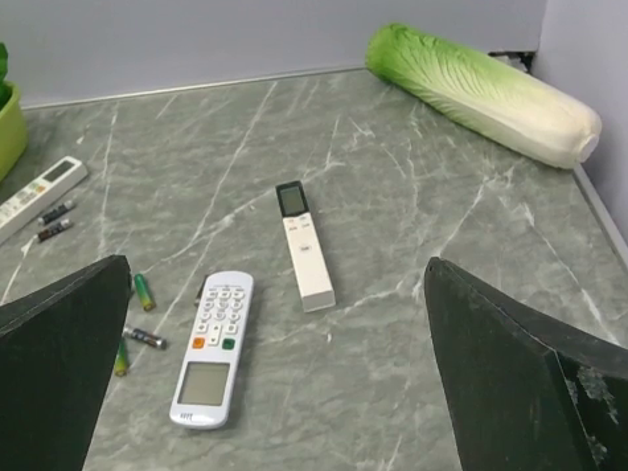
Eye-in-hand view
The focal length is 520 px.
<question>Any idea how wide the white remote control @ 210,360 is? Measure in millimetres.</question>
<answer>46</answer>
